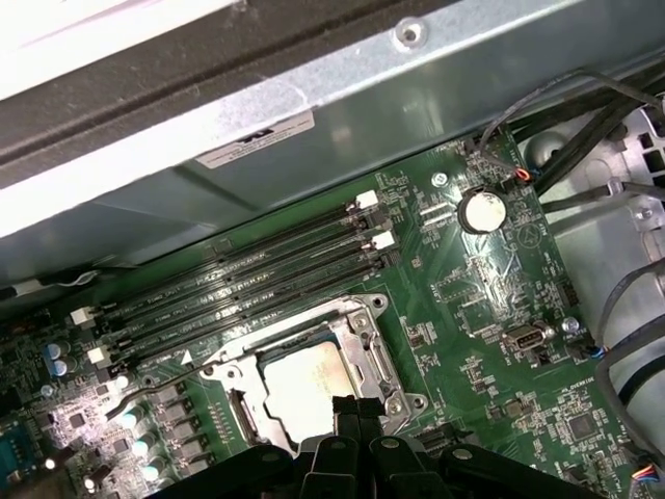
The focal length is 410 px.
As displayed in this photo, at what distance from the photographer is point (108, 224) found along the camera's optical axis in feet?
0.455

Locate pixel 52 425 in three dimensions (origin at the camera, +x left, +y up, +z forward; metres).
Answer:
(0.147, -0.090, 0.213)

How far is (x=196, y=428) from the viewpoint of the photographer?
0.689 ft

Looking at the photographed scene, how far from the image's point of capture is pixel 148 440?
0.208 m

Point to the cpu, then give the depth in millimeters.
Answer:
(298,383), 203 millimeters

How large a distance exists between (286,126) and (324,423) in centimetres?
15.6

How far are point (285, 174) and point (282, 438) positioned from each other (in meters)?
0.133

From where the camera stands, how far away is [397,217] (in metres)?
0.210

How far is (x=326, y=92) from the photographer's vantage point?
62 millimetres

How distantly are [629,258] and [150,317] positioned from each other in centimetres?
26.0

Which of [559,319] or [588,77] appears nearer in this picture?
[588,77]

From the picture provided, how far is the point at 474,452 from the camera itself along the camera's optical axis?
4.22 inches

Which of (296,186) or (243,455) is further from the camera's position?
(296,186)

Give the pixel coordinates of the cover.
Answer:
(366,350)

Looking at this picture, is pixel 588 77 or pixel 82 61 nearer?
pixel 82 61

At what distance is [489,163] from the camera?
210 mm

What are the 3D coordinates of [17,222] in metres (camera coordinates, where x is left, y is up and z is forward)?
(0.048, 0.005, 0.062)

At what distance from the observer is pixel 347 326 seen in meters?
0.204

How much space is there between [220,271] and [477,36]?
0.173m
